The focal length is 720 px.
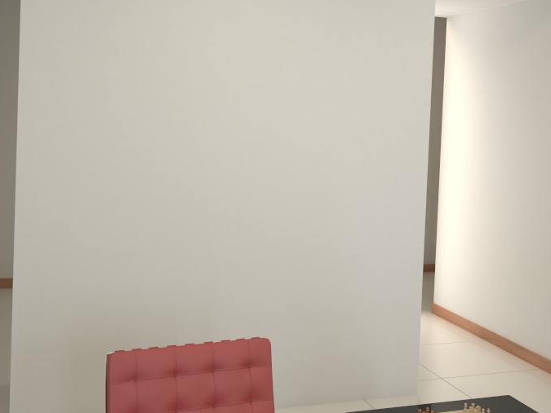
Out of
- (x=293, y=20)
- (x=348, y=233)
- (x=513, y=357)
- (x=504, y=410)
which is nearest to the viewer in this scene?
(x=504, y=410)

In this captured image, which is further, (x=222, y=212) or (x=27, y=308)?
(x=222, y=212)

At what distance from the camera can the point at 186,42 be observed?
13.3 ft

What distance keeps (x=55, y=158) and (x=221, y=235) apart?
1032 millimetres

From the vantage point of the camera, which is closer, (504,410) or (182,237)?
(504,410)

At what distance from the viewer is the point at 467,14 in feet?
20.4

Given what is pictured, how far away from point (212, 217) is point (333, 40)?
1.30m

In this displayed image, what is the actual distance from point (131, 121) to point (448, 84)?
3.52 m

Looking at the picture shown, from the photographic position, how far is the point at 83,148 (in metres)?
3.97

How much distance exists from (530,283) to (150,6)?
3.49 meters

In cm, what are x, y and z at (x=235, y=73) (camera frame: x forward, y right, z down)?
(418, -23, -78)

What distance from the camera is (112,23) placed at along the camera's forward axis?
3.92 m

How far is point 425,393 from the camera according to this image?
192 inches

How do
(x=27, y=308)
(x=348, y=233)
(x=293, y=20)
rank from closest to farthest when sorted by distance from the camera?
(x=27, y=308) < (x=293, y=20) < (x=348, y=233)

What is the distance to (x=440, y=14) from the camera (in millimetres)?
6339

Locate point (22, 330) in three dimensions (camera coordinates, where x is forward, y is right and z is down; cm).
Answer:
(400, -136, 66)

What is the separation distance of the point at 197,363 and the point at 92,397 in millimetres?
1382

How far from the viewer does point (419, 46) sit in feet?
14.9

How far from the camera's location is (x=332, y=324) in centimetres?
458

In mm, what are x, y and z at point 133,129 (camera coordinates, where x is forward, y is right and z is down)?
(4037, -794, -432)

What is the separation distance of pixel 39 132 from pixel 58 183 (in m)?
0.29

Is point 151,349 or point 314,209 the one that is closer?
point 151,349

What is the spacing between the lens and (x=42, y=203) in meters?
3.94
